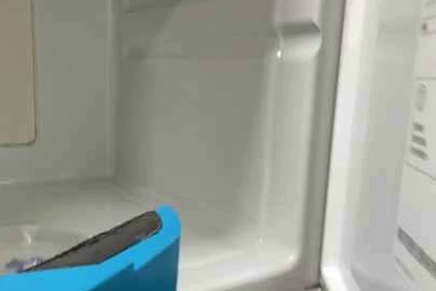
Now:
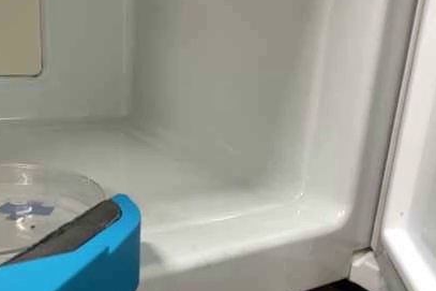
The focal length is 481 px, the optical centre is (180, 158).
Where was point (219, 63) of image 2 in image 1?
[189, 132]
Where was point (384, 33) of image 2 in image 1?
[313, 113]
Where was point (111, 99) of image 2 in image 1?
[97, 161]
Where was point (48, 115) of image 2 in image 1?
[40, 178]
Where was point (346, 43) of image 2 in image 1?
[287, 120]
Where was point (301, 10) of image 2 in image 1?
[252, 92]
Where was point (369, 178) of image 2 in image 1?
[312, 227]
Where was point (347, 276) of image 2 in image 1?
out of view
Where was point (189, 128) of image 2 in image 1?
[166, 186]
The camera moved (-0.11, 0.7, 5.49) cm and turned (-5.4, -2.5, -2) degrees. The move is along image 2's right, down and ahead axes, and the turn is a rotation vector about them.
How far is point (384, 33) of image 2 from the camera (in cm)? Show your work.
Match in image 1: (313, 113)
Lens distortion: small
Without the rotation = (313, 113) rotated by (5.4, 2.5, 2) degrees = (340, 71)
Disparity in x = 340 - 384 = -44 px
Pixels from centre = 340 - 180 = 160 px
Depth = (focal length * move right - pixels from centre * move ahead) / disparity = (481 * (-0.11) - 160 * 5.49) / (-44) = (-52.91 - 878.4) / (-44) = -931.31 / (-44) = 21.2 cm
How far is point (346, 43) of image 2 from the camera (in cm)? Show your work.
Match in image 1: (287, 120)
Lens distortion: small
Without the rotation = (287, 120) rotated by (5.4, 2.5, 2) degrees = (313, 77)
Disparity in y = 77 - 43 = 34 px
Pixels from centre = 77 - 158 = -81 px
Depth = (focal length * move down - pixels from centre * move ahead) / disparity = (481 * 0.7 - (-81) * 5.49) / 34 = (336.7 - (-444.69)) / 34 = 781.39 / 34 = 23.0 cm
